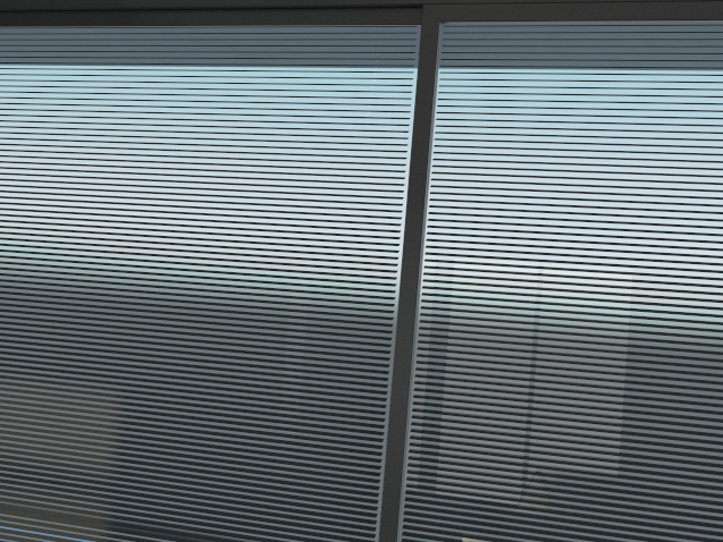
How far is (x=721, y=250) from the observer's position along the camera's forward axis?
2.58 meters

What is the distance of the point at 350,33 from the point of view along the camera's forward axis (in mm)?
2842

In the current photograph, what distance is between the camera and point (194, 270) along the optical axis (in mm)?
2901

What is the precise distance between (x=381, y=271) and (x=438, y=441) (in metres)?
0.48

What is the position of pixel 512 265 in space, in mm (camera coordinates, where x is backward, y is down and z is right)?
(-2696, -13, 398)

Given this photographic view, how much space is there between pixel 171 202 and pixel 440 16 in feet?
3.08

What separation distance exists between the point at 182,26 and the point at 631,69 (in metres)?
1.30

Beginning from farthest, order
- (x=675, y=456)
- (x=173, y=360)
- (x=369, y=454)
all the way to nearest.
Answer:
1. (x=173, y=360)
2. (x=369, y=454)
3. (x=675, y=456)

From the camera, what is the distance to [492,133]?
2.74 metres

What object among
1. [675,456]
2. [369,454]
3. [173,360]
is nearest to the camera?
[675,456]

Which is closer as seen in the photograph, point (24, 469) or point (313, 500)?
point (313, 500)

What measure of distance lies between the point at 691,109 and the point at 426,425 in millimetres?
1065

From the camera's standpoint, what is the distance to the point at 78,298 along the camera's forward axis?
298 cm

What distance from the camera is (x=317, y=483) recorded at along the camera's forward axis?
2798mm

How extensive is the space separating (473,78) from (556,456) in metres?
1.03

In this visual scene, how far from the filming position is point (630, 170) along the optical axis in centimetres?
265

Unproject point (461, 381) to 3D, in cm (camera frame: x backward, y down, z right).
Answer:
(-270, 29, 26)

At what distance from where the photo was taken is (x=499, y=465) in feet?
8.74

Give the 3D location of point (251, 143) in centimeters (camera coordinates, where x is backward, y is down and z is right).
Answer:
(-292, -37, -32)

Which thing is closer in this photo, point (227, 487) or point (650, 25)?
point (650, 25)

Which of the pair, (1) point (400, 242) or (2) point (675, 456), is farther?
(1) point (400, 242)

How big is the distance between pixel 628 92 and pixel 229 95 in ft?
3.62

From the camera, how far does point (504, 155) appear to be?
271 centimetres
